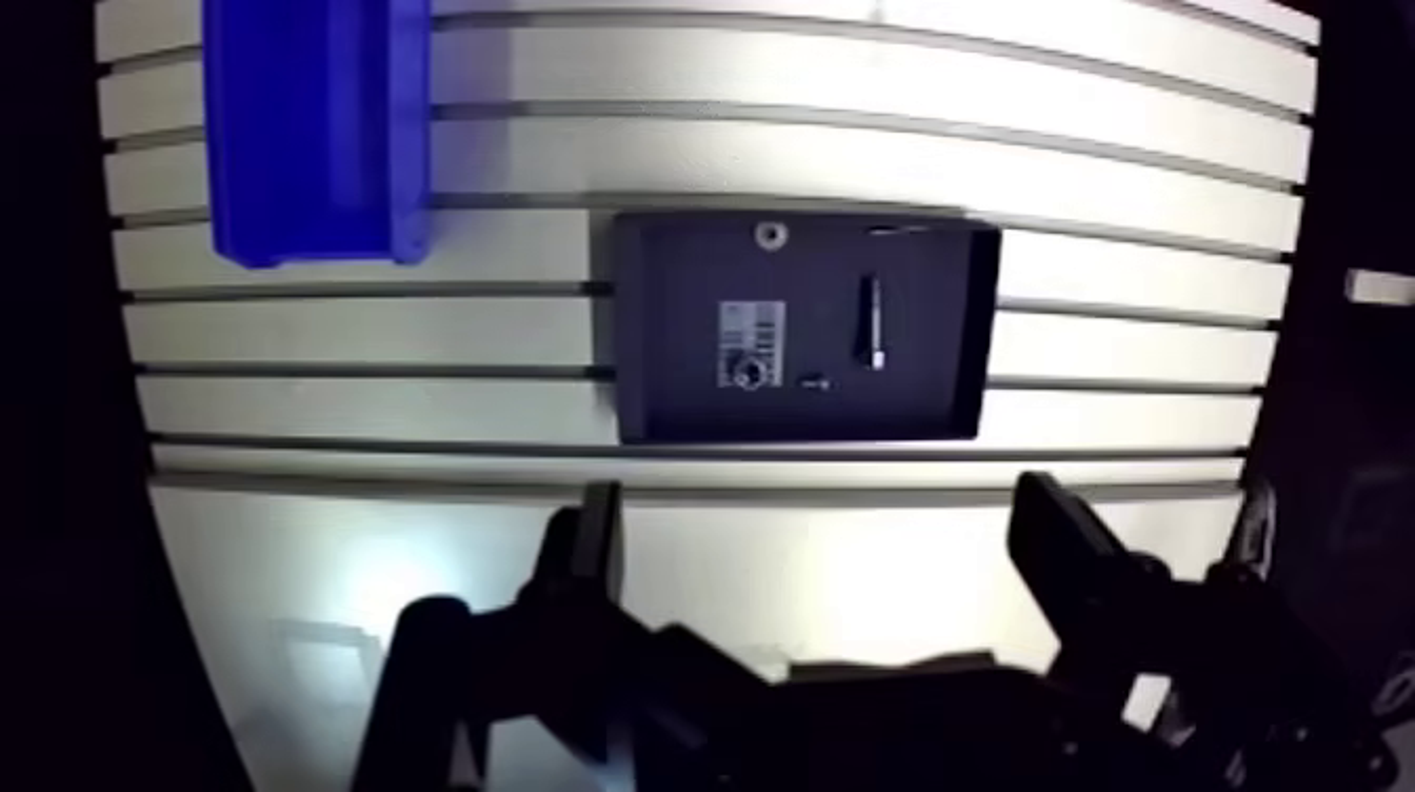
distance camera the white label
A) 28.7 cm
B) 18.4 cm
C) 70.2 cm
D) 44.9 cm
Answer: D)
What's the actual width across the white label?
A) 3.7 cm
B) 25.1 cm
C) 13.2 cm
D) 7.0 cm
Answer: A)
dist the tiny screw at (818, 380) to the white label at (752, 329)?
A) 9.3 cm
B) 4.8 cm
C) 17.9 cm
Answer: B)
